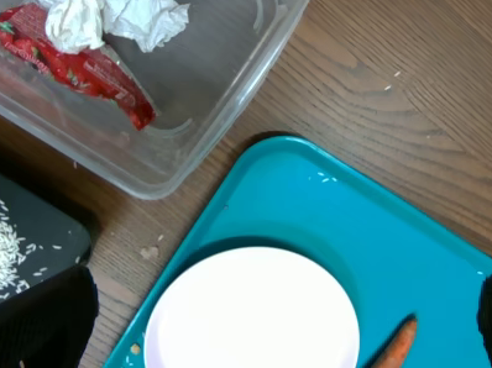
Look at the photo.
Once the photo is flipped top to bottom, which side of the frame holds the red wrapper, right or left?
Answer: Left
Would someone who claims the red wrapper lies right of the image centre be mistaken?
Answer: Yes
